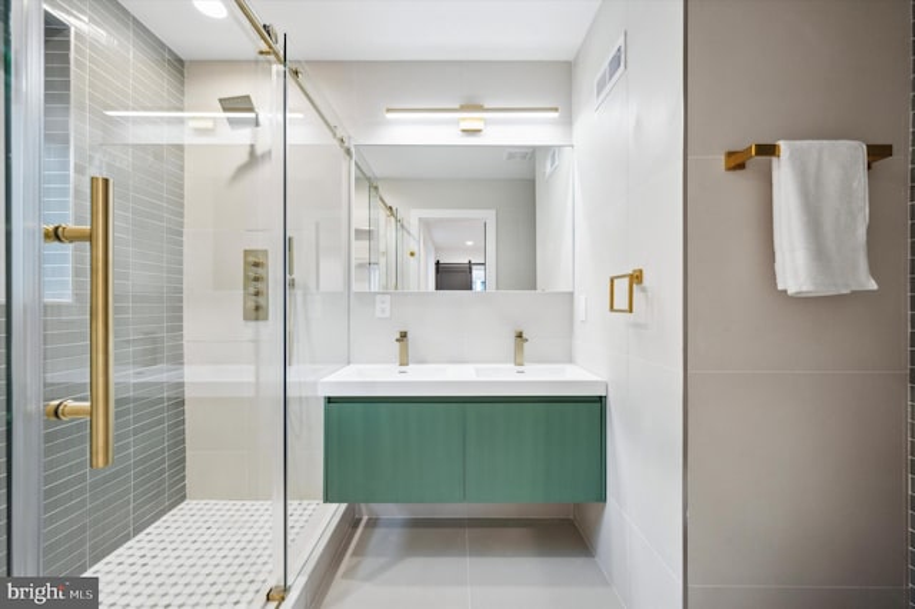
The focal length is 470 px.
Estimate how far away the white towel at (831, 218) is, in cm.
121.0
